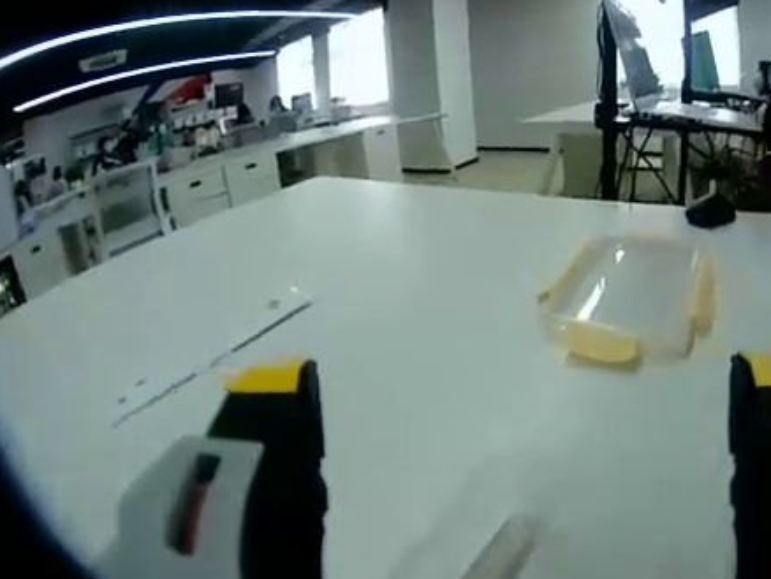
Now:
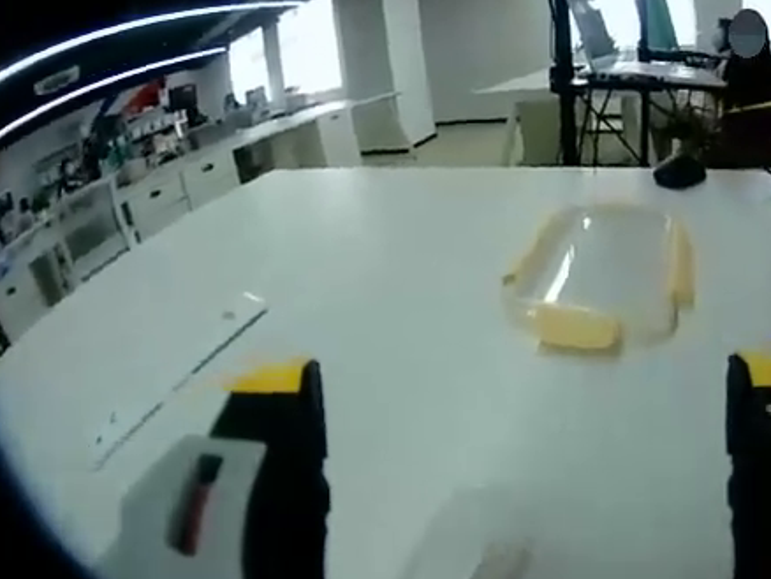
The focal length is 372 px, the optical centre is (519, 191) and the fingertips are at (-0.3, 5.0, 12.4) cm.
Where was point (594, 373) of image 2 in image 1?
[615, 385]
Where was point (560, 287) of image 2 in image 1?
[592, 308]
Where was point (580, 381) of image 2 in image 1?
[601, 390]
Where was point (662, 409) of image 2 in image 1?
[672, 417]
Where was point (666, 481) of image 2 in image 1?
[670, 480]
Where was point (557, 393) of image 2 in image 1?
[579, 400]
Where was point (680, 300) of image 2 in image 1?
[698, 324]
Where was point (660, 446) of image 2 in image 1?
[668, 449]
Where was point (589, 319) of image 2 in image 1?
[614, 336]
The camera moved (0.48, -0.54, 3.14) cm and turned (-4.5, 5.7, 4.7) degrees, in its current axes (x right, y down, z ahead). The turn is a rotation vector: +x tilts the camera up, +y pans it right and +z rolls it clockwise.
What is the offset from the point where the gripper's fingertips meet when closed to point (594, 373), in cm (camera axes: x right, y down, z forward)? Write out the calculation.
In image 1: (615, 385)
Lens distortion: too large to triangulate
Depth by eye ≈ 22.3 cm
Right of the camera ≈ 5.0 cm
Down from the camera ≈ 12.2 cm
Offset = (right, down, depth) − fingertips = (5.0, 12.2, 22.3) − (-0.3, 5.0, 12.4) = (5.3, 7.2, 9.9) cm
Would the fingertips close on that exact spot? no
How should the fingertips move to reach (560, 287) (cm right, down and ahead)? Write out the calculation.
In image 1: (592, 308)
Lens distortion: too large to triangulate
Depth by eye ≈ 31.8 cm
Right of the camera ≈ 3.6 cm
Down from the camera ≈ 8.5 cm
Offset = (right, down, depth) − fingertips = (3.6, 8.5, 31.8) − (-0.3, 5.0, 12.4) = (3.9, 3.5, 19.4) cm
Would the fingertips close on that exact spot? no
